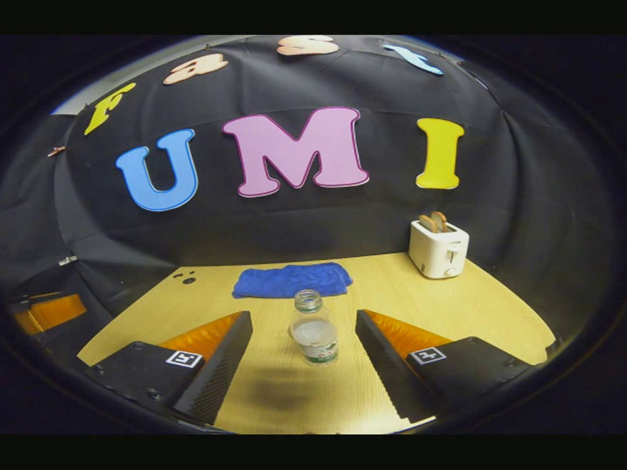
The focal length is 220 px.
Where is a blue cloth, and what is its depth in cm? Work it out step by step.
Position in the image: (263, 282)
Endpoints: (235, 285), (350, 277)
Apparent size = sqrt((350 - 235)^2 + (285 - 277)^2) = 115 px
Real size: about 37.2 cm
Distance = focal length * real size / apparent size = 220 * 37.2 / 115 = 71.2 cm
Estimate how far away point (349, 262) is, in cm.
75.8
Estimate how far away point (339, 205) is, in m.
0.659
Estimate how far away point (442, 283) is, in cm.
52.8
